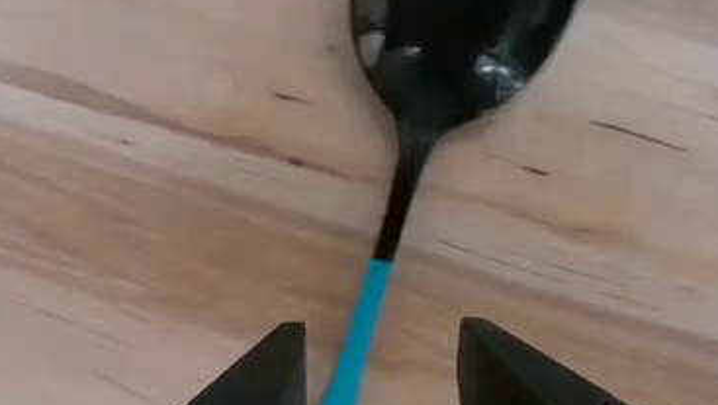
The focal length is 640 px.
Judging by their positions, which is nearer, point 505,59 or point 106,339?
point 505,59

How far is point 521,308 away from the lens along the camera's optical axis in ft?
0.475

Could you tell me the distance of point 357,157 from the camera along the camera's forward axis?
0.140 metres

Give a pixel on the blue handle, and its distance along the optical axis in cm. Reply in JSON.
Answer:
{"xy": [355, 353], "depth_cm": 14.8}

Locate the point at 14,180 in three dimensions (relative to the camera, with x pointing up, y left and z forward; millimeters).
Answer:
(5, 81, 144)

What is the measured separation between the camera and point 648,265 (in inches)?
5.58

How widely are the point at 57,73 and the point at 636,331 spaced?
0.142 m

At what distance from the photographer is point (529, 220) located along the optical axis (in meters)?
0.141

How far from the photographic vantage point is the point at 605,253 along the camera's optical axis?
0.465ft

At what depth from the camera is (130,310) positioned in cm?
14.9

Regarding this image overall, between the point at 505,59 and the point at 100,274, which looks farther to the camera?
the point at 100,274

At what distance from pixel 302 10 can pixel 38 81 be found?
0.062 metres

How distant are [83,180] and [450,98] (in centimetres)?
8.5

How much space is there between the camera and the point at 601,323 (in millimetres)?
145

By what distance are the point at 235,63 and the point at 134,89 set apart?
2.4 cm

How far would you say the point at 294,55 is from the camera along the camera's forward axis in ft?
0.447

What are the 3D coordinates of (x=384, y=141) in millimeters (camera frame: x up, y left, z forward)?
(13, -5, 139)
